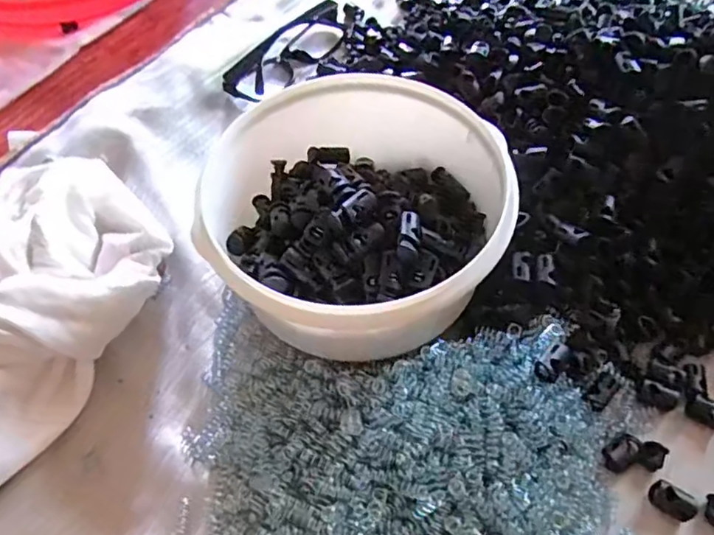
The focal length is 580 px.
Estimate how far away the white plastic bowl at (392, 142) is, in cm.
33.3
